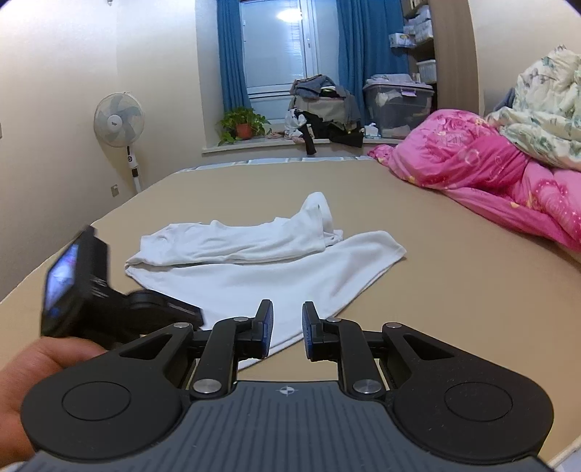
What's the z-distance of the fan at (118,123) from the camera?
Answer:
~1.62 m
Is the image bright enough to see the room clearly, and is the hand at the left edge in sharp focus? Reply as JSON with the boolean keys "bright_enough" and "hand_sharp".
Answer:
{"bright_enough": true, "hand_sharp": false}
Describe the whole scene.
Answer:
A white garment lies spread out on a wide tan surface, with pink and cream floral bedding heaped on the right. Behind it are a window, a sill holding a potted plant and other items, and a fan on the left. Black gripper fingers are in the foreground, and a hand holds a black device at the left edge.
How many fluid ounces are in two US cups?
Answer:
16 fluid ounces
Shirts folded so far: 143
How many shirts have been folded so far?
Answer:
143 shirts
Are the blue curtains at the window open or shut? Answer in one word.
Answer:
Open
